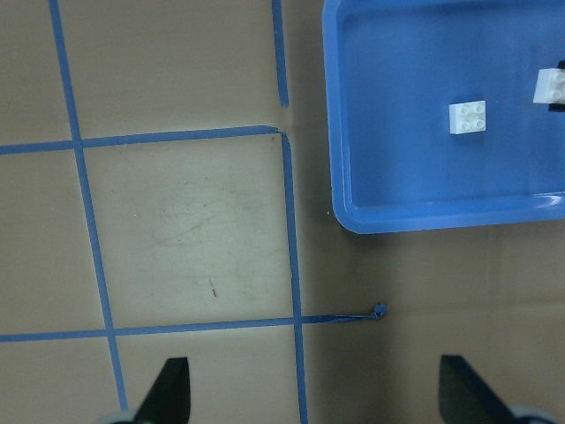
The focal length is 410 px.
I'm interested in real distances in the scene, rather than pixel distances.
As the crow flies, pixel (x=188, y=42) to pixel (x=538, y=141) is 41 cm.
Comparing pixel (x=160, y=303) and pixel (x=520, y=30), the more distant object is pixel (x=160, y=303).
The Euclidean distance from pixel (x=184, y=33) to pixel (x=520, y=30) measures 37 cm.
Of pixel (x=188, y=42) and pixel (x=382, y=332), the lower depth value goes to pixel (x=188, y=42).
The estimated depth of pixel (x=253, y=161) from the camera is 48 cm.
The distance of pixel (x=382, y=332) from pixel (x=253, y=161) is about 27 cm.
